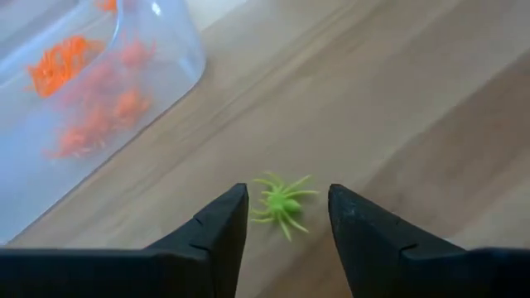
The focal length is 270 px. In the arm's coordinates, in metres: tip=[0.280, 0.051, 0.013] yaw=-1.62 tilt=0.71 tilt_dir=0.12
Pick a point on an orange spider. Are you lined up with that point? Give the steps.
Orange spider: pixel (133, 104)
Where the gripper would land if lowered straight down: (294, 206)
Offset right in the picture: about -0.097 m
Offset up in the picture: about 0.064 m
Picture right, in the arm's axes = (cos(yaw), sin(yaw)) = (cos(-1.62), sin(-1.62)) = (-0.049, -0.999)
Picture up, in the arm's axes = (-sin(yaw), cos(yaw)) = (0.999, -0.049)
Move = offset right * picture right + offset up * picture up = -0.097 * (-0.049, -0.999) + 0.064 * (0.999, -0.049) = (0.069, 0.094) m
Target = tip + move = (0.280, 0.051) + (0.069, 0.094) = (0.349, 0.145) m
Distance to move = sqrt(0.069^2 + 0.094^2) = 0.117 m
Lined up (within 0.02 m)? 0.117 >= 0.02, so no
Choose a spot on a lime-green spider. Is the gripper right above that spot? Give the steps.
Lime-green spider: pixel (282, 205)
Where the gripper would land if lowered straight down: (294, 206)
Offset right in the picture: about -0.006 m
Offset up in the picture: about 0.001 m
Picture right, in the arm's axes = (cos(yaw), sin(yaw)) = (cos(-1.62), sin(-1.62)) = (-0.049, -0.999)
Picture up, in the arm's axes = (-sin(yaw), cos(yaw)) = (0.999, -0.049)
Move = offset right * picture right + offset up * picture up = -0.006 * (-0.049, -0.999) + 0.001 * (0.999, -0.049) = (0.001, 0.006) m
Target = tip + move = (0.280, 0.051) + (0.001, 0.006) = (0.281, 0.057) m
Distance to move = sqrt(0.001^2 + 0.006^2) = 0.006 m
Lined up (within 0.02 m)? 0.006 < 0.02, so yes
